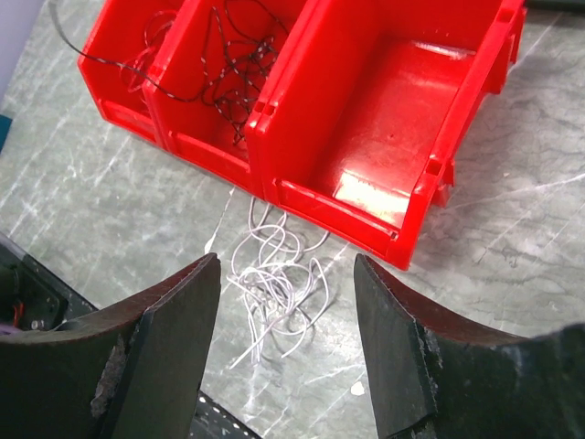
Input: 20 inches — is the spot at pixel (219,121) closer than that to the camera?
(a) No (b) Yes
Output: b
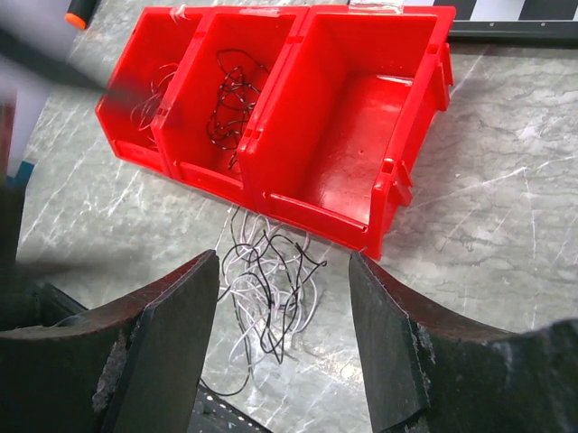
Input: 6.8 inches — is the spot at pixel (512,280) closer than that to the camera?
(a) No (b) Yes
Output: a
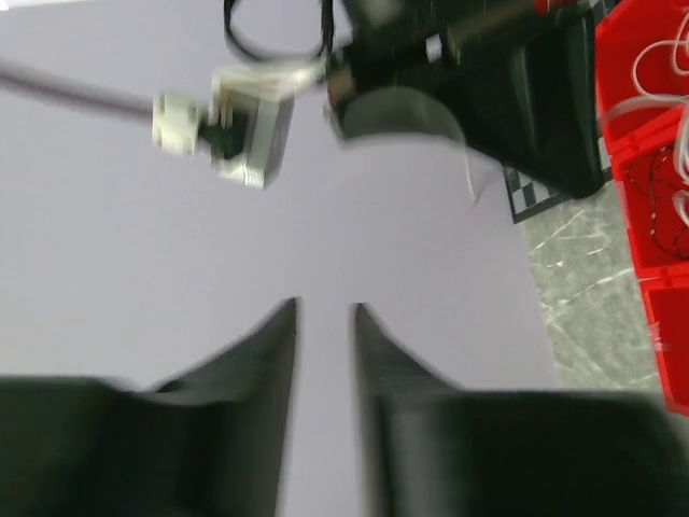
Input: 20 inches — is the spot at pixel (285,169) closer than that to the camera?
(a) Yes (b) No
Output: b
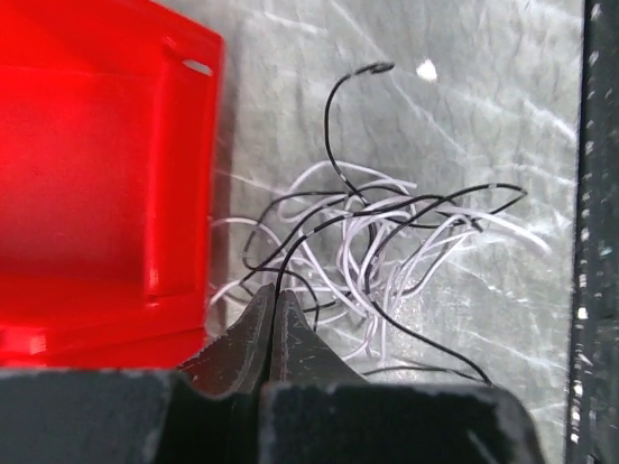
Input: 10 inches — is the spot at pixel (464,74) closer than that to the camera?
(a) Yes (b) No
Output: a
